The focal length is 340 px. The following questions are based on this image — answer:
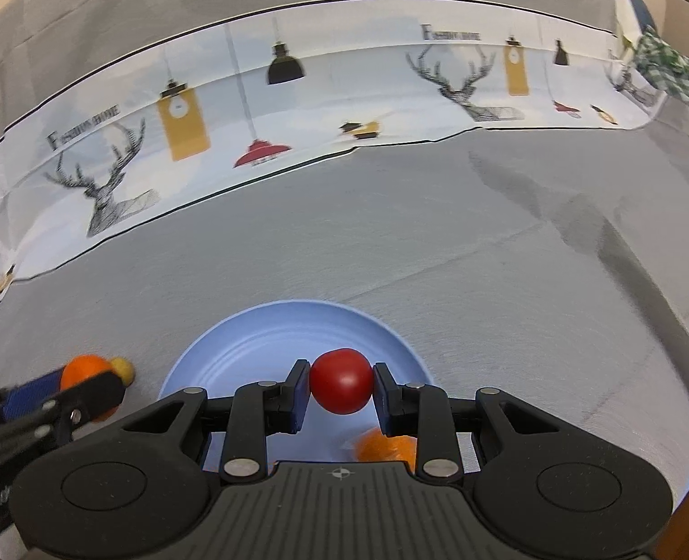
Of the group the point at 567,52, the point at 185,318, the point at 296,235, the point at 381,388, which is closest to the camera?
the point at 381,388

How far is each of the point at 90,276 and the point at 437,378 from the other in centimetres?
39.8

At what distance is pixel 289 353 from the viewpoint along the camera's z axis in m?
0.251

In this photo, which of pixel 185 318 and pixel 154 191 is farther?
pixel 154 191

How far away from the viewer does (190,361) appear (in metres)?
0.235

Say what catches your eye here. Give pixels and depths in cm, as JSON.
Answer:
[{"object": "red tomato", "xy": [341, 388], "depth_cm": 12.6}]

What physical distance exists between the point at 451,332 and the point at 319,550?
9.53 inches

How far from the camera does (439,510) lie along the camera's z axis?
0.045 m

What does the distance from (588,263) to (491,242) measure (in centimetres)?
11.6

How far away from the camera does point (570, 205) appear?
32.2 centimetres

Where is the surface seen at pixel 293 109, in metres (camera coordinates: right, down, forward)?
(-0.079, -0.268, 0.479)

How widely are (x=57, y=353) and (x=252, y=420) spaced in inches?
13.64

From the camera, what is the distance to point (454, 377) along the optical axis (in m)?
0.238

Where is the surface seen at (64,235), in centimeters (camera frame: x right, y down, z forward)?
(-42.6, -7.2, 38.1)

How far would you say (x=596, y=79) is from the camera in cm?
57.0

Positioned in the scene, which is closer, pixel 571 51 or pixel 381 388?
pixel 381 388

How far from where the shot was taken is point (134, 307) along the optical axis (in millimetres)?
297

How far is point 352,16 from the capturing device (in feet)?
1.338
